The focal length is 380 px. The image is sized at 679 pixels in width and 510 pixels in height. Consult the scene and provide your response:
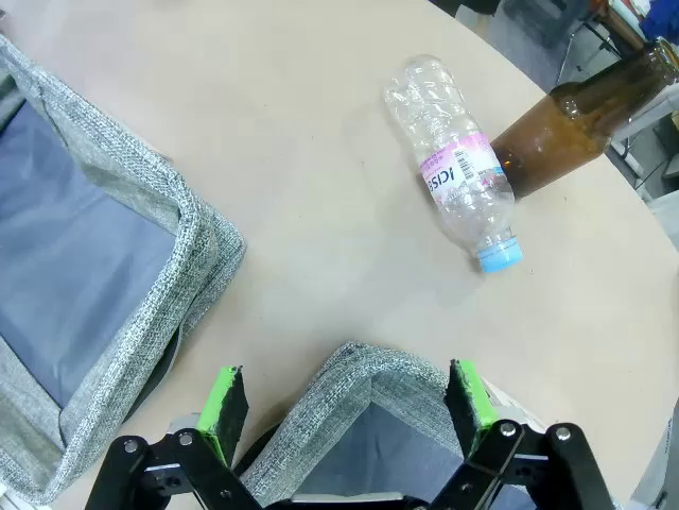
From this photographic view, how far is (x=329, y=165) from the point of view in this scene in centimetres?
28.5

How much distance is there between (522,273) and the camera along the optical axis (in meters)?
0.296

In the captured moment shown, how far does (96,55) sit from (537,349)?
0.478m

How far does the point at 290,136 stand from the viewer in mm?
284

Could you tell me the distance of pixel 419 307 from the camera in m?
0.278

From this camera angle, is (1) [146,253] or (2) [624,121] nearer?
(2) [624,121]

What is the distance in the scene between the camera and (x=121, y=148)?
0.157m

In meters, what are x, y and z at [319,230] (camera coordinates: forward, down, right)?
(0.276, -0.024, -0.015)

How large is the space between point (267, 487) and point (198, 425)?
92mm

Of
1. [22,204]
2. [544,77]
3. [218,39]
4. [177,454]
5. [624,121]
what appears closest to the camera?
[177,454]

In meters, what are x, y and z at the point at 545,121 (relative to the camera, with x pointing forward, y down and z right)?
(0.220, -0.095, 0.139)

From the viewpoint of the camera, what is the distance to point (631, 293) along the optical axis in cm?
31.5

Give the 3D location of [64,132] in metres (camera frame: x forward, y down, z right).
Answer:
(0.176, -0.078, -0.164)

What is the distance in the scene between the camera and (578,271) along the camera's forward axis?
0.306 m

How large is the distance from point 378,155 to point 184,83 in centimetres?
17.4

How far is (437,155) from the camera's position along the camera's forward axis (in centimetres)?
25.8

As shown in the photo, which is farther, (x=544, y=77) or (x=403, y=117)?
(x=544, y=77)

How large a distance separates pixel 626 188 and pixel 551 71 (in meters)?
1.411

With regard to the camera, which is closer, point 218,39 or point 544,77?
point 218,39

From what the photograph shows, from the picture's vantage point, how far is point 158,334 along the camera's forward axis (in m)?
0.170

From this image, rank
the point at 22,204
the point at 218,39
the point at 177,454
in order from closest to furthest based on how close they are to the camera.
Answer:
the point at 177,454 → the point at 22,204 → the point at 218,39

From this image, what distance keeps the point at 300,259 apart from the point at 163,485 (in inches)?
7.78

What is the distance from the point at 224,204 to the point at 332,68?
14.9 centimetres
